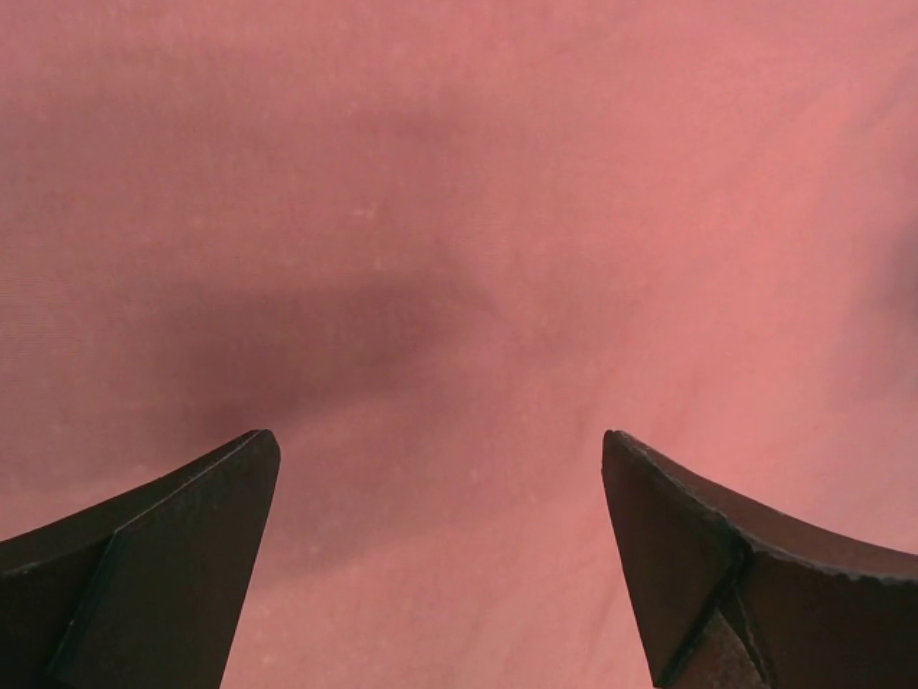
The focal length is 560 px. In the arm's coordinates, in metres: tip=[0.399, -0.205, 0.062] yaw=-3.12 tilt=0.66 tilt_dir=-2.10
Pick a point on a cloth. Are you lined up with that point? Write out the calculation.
Cloth: at (438, 243)
Going straight down, the gripper lands at: (388, 381)
Offset right in the image ≈ 0.018 m
Offset up in the image ≈ 0.046 m
Image right, in the arm's axes = (cos(yaw), sin(yaw)) = (cos(-3.12), sin(-3.12)) = (-1.000, -0.022)
Image up, in the arm's axes = (-sin(yaw), cos(yaw)) = (0.022, -1.000)
Move = offset right × image right + offset up × image up = 0.018 × (-1.000, -0.022) + 0.046 × (0.022, -1.000) = (-0.017, -0.046) m
Target = tip + move = (0.399, -0.205) + (-0.017, -0.046) = (0.382, -0.251) m
Length of the move = √((-0.017)² + (-0.046)²) = 0.049 m
Lined up (within 0.02 m)? 0.049 ≥ 0.02, so no
